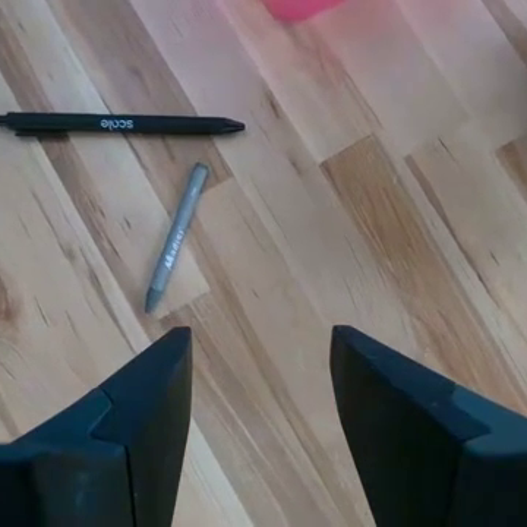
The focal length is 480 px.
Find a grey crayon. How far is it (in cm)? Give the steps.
Position in the image: (199, 173)
Edges: (147, 312), (202, 164)
Span in the image = sqrt((202 - 147)^2 + (312 - 164)^2) = 158 px
Real span ≈ 8.9 cm
Depth = focal length * real span / span in the image = 480 * 8.9 / 158 = 27.0 cm
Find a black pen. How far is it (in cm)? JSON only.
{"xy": [32, 125], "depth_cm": 27.2}
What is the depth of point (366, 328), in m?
0.26
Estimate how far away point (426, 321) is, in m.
0.26
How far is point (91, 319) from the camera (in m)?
0.27
